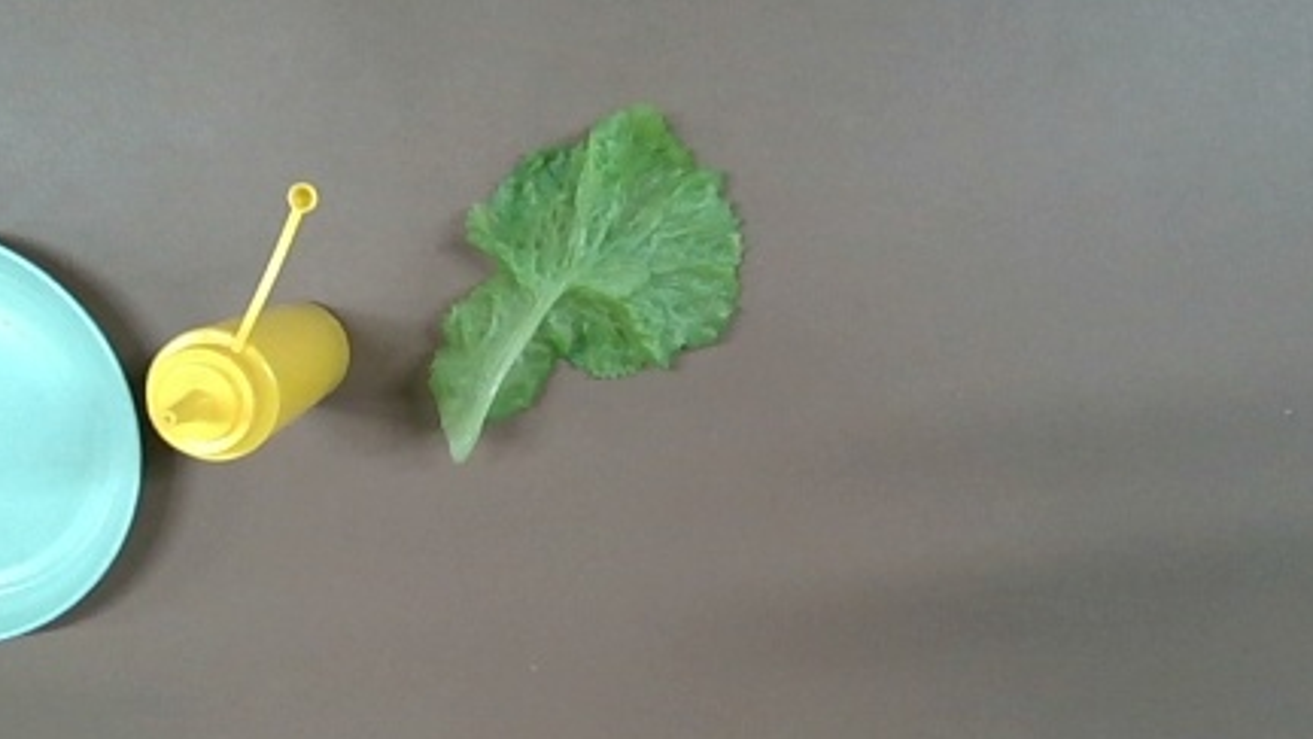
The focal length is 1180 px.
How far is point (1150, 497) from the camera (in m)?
0.562
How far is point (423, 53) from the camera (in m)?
0.523
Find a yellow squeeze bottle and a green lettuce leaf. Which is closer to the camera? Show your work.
Yellow squeeze bottle: at (232, 384), depth ≈ 40.5 cm
Green lettuce leaf: at (612, 232), depth ≈ 52.2 cm
Compare the depths: 40.5 < 52.2
Closer to the camera: yellow squeeze bottle
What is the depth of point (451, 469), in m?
0.565
